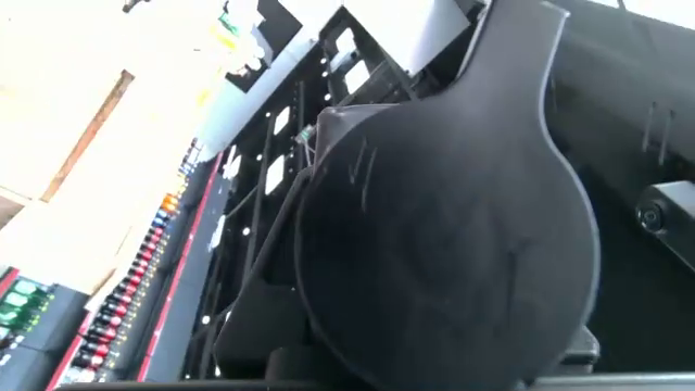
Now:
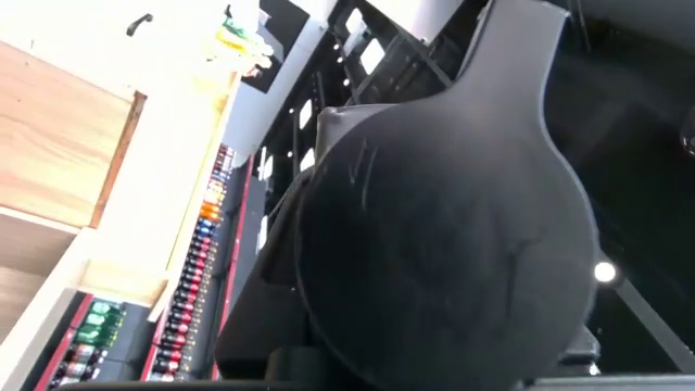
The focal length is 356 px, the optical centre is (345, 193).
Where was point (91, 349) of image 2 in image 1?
[5, 332]
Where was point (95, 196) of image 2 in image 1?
[56, 168]
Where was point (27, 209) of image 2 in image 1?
out of view
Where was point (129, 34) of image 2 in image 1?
[126, 10]
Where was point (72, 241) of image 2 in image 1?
[18, 212]
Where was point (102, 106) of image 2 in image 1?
[84, 78]
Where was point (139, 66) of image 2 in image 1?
[131, 45]
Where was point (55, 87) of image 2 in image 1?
[37, 49]
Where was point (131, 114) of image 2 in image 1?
[114, 92]
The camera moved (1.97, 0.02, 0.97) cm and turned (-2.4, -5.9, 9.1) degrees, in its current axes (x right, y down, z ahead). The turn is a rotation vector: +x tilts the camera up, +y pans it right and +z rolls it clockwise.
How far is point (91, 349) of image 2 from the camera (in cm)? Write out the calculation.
Match in image 1: (5, 332)
Lens distortion: small
Without the rotation = (5, 332) rotated by (2.4, 5.9, -9.1) degrees = (95, 349)
Shift in x = 95 - 91 = 4 px, too small to triangulate
Estimated depth: about 155.3 cm
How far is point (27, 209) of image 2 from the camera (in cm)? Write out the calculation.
Match in image 1: out of view, so can't triangulate
Estimated depth: about 61.6 cm
